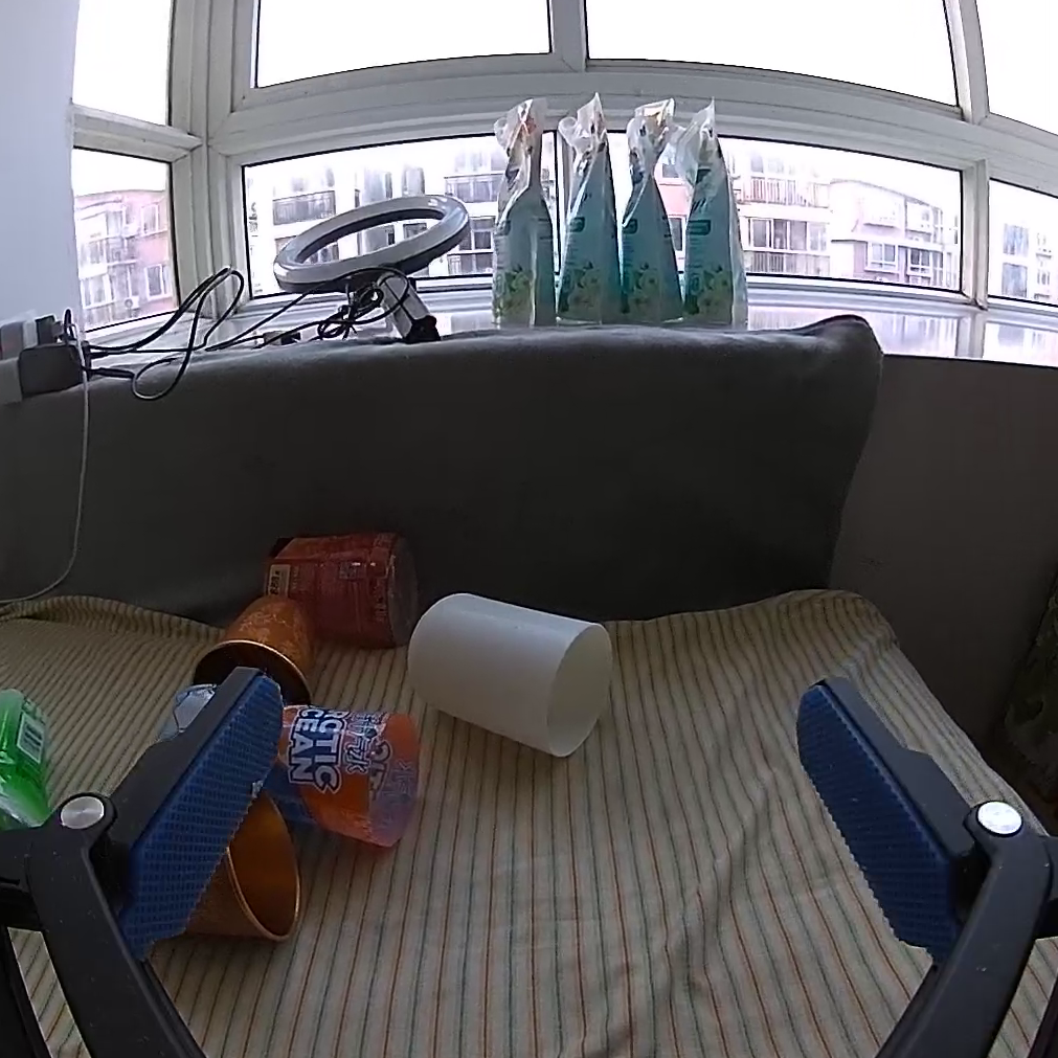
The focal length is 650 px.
The estimated length of the white cup is 113 mm.
For the white cup, the width is 66 mm.
The Euclidean distance from the white cup at pixel <527, 675> to the striped cloth at pixel <632, 963> measures 147 mm.
Comparing the white cup with the striped cloth, the nearer to the camera is the striped cloth.
